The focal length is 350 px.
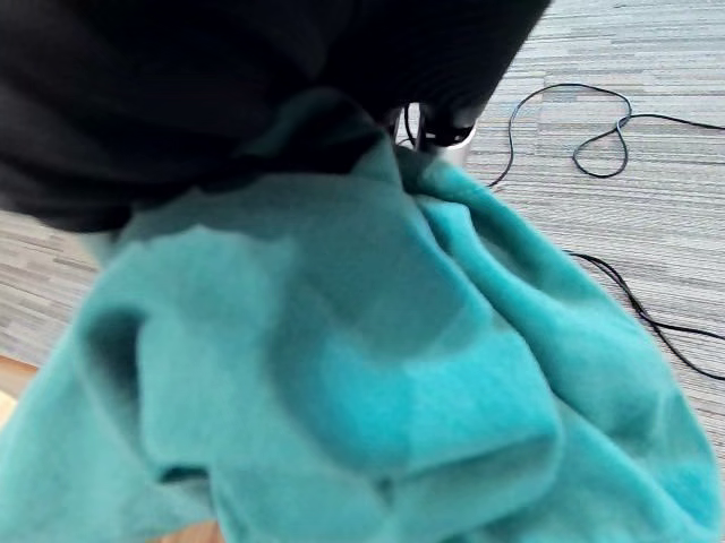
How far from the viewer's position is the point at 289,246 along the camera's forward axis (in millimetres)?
67

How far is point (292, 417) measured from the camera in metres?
0.062

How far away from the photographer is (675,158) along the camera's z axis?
2.245ft

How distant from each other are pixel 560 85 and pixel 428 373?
1.060 meters

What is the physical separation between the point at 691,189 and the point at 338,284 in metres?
0.871

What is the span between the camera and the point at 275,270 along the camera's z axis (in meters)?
0.066

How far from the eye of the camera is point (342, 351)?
6.6cm

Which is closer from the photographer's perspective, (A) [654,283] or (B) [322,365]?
(B) [322,365]

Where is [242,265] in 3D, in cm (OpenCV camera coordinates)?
(-2.1, -0.5, 6.6)

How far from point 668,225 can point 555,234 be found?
0.598 feet

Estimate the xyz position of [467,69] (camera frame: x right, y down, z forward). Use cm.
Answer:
(2.2, -4.3, 6.8)

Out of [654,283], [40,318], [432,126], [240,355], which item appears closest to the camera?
[240,355]

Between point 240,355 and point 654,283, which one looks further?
point 654,283

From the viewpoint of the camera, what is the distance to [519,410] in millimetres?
63

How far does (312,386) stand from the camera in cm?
6.4

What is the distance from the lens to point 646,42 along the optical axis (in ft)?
2.719

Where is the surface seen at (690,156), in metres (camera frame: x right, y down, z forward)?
(0.646, -0.261, 0.678)

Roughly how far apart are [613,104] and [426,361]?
1.003 metres

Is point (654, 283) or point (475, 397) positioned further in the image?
point (654, 283)

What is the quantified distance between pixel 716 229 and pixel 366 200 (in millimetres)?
828

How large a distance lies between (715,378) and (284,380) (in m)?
0.732

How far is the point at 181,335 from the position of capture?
0.213 ft

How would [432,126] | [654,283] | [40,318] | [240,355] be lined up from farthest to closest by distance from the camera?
1. [40,318]
2. [654,283]
3. [432,126]
4. [240,355]
